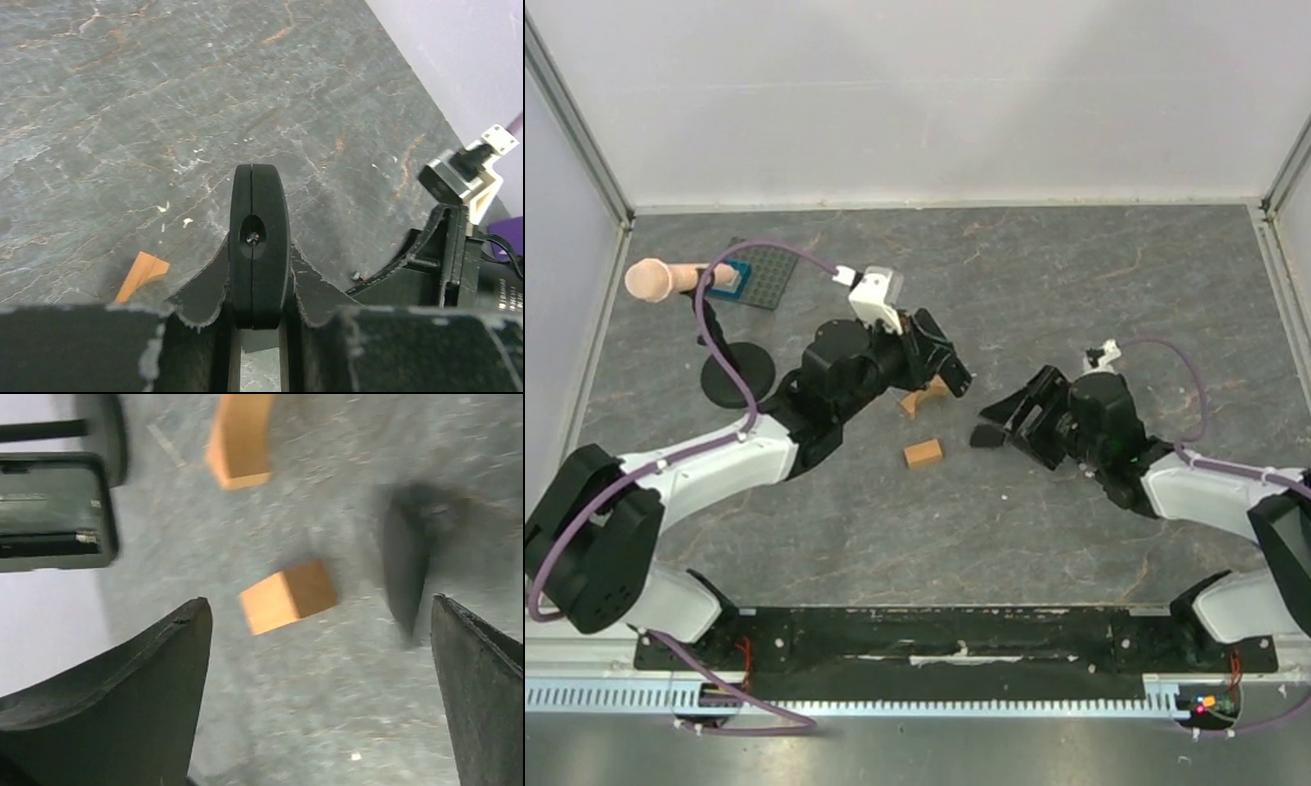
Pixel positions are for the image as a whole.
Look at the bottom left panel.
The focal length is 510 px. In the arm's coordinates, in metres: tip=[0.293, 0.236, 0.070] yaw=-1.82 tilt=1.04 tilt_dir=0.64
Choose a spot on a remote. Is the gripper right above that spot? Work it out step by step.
Remote: at (2, 528)
Spot straight below the gripper: (455, 566)
Error right in the image ~ -0.061 m
Error up in the image ~ 0.024 m
Image right, in the arm's axes = (cos(yaw), sin(yaw)) = (cos(-1.82), sin(-1.82)) = (-0.247, -0.969)
Image up, in the arm's axes = (-sin(yaw), cos(yaw)) = (0.969, -0.247)
Move = error right * image right + error up * image up = -0.061 * (-0.247, -0.969) + 0.024 * (0.969, -0.247) = (0.038, 0.053) m
New position = tip + move = (0.293, 0.236) + (0.038, 0.053) = (0.331, 0.289) m
Distance to move = sqrt(0.038**2 + 0.053**2) = 0.065 m
Lined up (within 0.02 m)? 0.065 >= 0.02, so no
